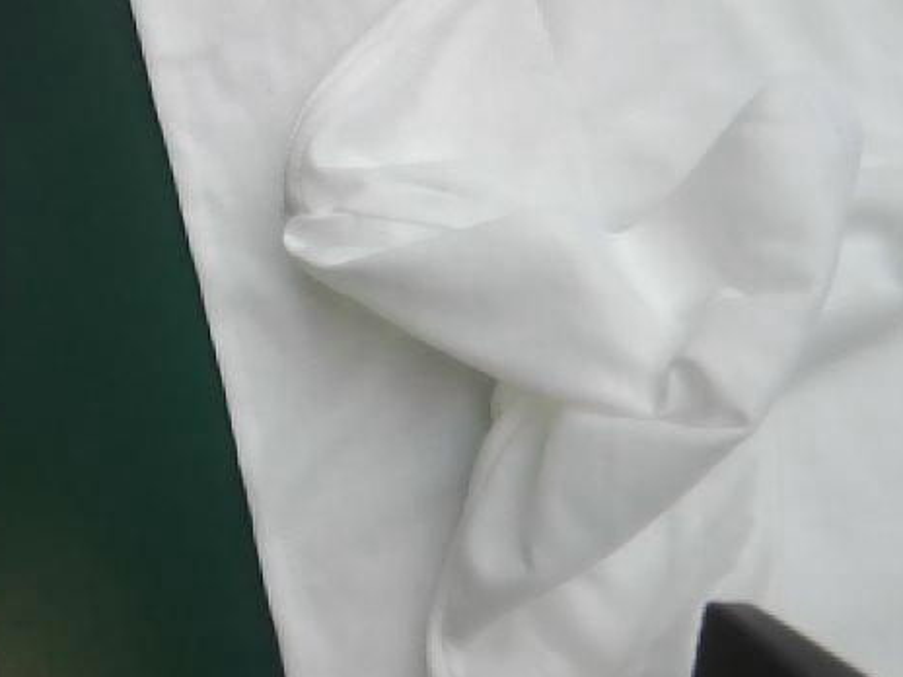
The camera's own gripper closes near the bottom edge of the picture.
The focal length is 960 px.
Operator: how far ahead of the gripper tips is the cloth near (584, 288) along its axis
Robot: 129 mm
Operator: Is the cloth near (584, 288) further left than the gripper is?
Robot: nope
